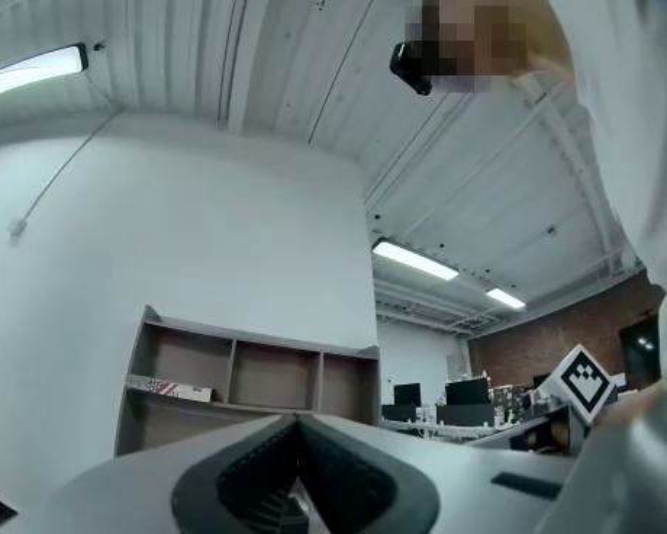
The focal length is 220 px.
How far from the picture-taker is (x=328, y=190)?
1.46m

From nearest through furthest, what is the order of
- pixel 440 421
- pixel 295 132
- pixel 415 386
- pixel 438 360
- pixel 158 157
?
pixel 158 157
pixel 295 132
pixel 440 421
pixel 415 386
pixel 438 360

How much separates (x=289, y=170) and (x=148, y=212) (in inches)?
35.47

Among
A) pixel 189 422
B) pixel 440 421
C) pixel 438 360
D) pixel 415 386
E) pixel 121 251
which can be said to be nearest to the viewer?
pixel 189 422

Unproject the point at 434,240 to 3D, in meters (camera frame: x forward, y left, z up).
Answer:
(2.672, -1.238, 0.346)

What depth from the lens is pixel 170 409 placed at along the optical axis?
510 millimetres

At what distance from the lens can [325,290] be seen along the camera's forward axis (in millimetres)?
1043

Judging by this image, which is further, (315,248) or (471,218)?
(471,218)

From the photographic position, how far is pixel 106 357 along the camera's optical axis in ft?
1.61

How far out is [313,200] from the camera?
134.5 centimetres

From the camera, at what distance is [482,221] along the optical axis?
235.7cm

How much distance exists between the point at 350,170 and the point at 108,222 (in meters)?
1.64

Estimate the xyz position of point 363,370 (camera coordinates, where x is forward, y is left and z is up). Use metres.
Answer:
(0.870, -0.137, -0.436)

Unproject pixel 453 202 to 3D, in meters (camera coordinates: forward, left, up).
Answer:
(2.181, -1.231, 0.679)

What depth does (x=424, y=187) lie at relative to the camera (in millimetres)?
2071

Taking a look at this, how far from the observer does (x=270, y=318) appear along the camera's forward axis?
2.811ft

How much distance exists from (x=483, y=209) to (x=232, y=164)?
2432 mm

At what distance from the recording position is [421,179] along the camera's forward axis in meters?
1.99

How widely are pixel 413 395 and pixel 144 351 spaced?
320.1 centimetres

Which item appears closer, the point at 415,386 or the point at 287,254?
the point at 287,254

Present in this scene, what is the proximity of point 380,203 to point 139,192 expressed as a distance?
2.03m

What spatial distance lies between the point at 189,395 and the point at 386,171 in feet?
6.94

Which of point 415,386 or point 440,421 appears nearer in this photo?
point 440,421
